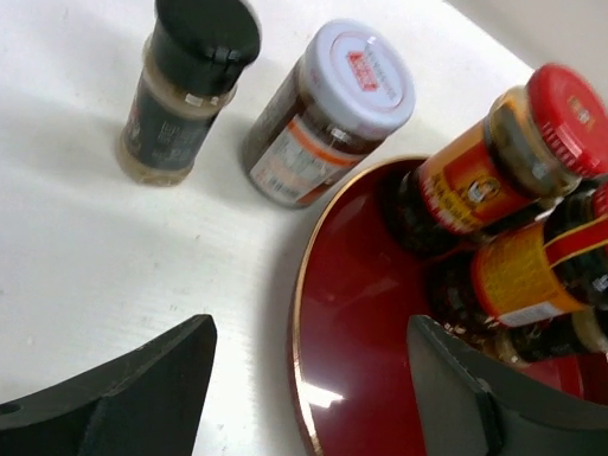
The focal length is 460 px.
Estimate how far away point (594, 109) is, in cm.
24.7
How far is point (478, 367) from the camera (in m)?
0.097
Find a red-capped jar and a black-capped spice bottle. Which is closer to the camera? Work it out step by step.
Red-capped jar: at (602, 250), depth ≈ 22.6 cm
Black-capped spice bottle: at (203, 45), depth ≈ 16.7 cm
Depths: 16.7 < 22.6
Answer: black-capped spice bottle
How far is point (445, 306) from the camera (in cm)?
31.5
